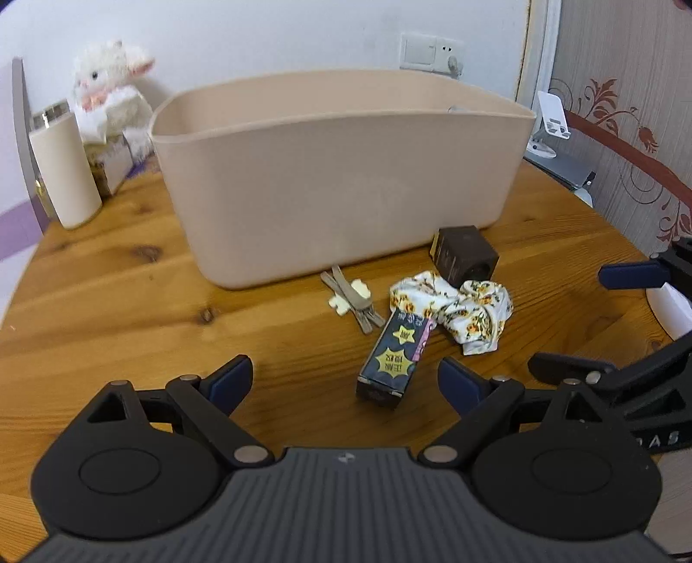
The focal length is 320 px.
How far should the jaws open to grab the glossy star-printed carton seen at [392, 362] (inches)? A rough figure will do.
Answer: about 1 in
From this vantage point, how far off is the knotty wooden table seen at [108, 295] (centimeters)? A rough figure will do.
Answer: about 22 cm
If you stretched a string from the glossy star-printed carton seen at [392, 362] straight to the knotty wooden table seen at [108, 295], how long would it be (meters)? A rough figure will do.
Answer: about 0.23 m
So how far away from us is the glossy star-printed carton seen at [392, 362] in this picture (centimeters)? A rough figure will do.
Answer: about 16 cm
